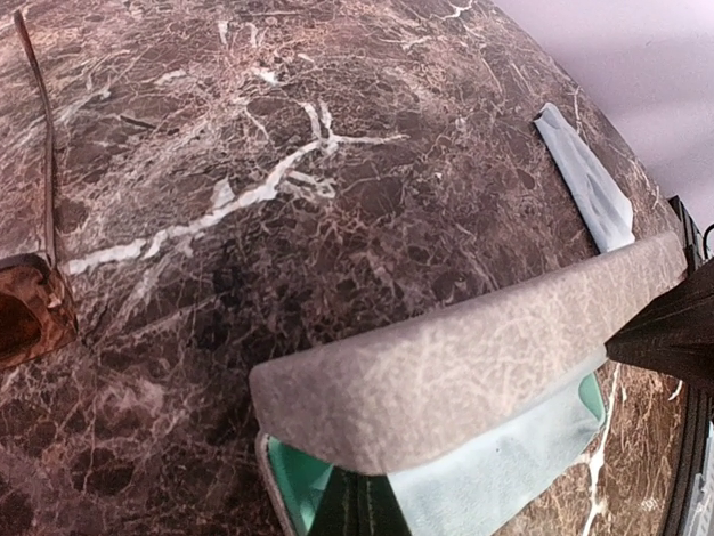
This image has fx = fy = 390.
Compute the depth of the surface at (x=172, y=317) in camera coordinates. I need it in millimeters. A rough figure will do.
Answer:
113 mm
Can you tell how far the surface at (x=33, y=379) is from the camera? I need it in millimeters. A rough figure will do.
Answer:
86 mm
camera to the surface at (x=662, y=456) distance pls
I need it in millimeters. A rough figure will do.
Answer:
201 mm
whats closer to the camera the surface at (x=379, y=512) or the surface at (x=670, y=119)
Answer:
the surface at (x=379, y=512)
